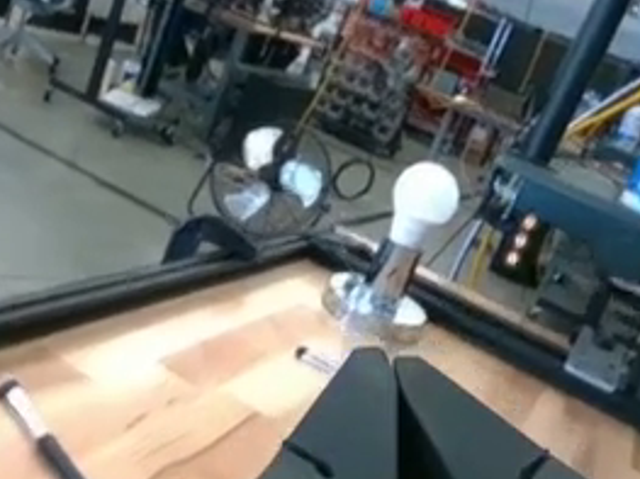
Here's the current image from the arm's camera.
What is the direct line distance between the spot at pixel x=597, y=404 and the spot at pixel x=45, y=103 (feet)? Return JSON.
Answer: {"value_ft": 9.5}
What is the direct line distance between the spot at pixel x=456, y=455 and the spot at pixel x=66, y=237 (feet)? Return JSON.
Answer: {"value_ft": 7.2}
What is the direct line distance between the spot at pixel x=108, y=100 and the spot at pixel x=64, y=159 (feet)? Return JSON.
Answer: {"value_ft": 2.1}
What's the distance from my viewpoint to the spot at pixel x=66, y=237 (feet)? Return JSON.
Answer: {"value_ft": 7.1}
Estimate how far from the lens the spot at pixel x=597, y=404 is. Measure in feet. Return JSON.
Answer: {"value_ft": 1.7}
